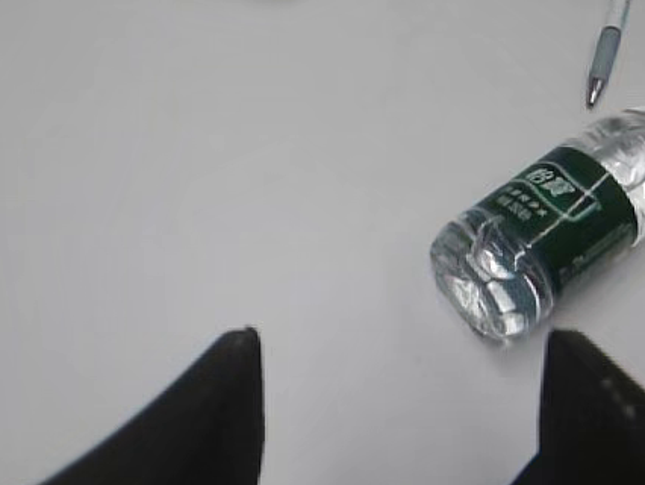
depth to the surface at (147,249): 0.38 metres
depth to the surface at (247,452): 0.11 metres
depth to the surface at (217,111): 0.41 metres
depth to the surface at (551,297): 0.32 metres
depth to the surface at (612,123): 0.35 metres
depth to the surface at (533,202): 0.32 metres
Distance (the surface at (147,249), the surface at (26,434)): 0.09 metres
